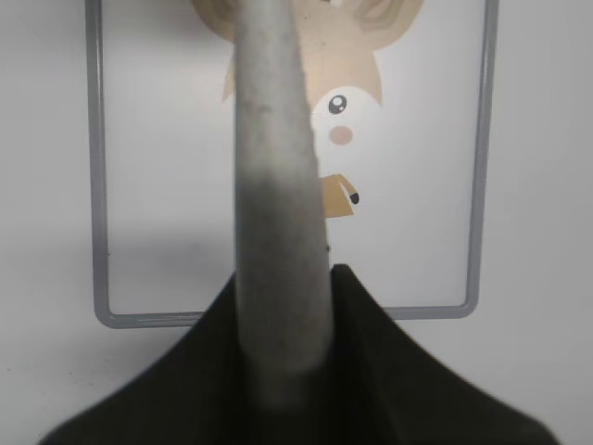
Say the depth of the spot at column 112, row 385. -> approx. 267 mm
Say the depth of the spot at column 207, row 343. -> approx. 83 mm
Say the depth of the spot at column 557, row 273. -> approx. 283 mm
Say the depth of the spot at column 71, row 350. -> approx. 262 mm
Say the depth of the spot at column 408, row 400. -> approx. 63 mm
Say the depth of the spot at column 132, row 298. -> approx. 257 mm
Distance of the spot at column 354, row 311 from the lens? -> approx. 93 mm
